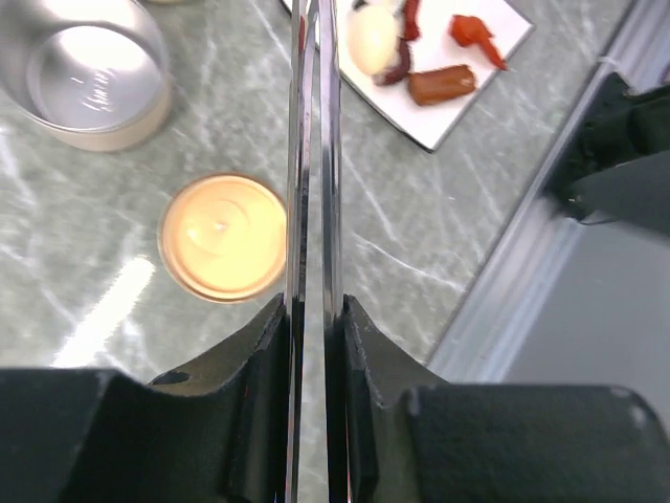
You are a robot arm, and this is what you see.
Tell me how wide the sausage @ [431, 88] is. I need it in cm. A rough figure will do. 3
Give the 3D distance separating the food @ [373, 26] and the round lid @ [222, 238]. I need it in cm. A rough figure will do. 24
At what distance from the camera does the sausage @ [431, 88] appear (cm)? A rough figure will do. 42
